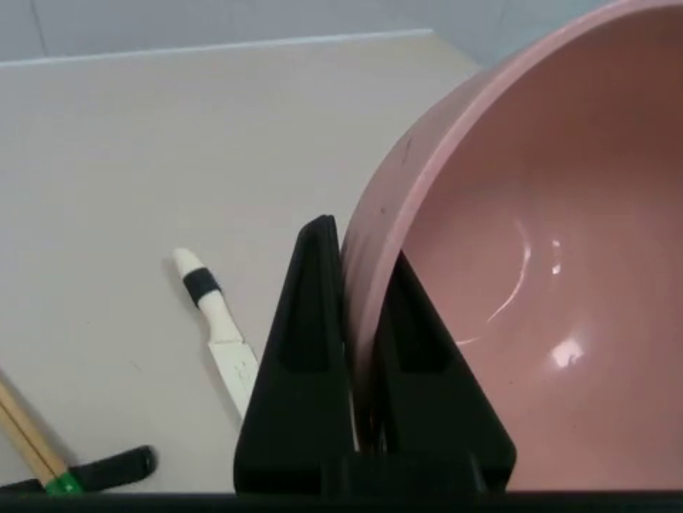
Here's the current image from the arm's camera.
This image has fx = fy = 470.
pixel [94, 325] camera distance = 0.337 m.
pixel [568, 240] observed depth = 0.163 m.
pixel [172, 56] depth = 0.639 m.
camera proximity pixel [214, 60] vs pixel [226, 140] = Pixel [226, 140].
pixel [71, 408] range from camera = 0.292 m.
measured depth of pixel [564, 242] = 0.164 m.
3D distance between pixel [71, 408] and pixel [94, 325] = 0.066 m.
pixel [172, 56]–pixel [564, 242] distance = 0.633 m.
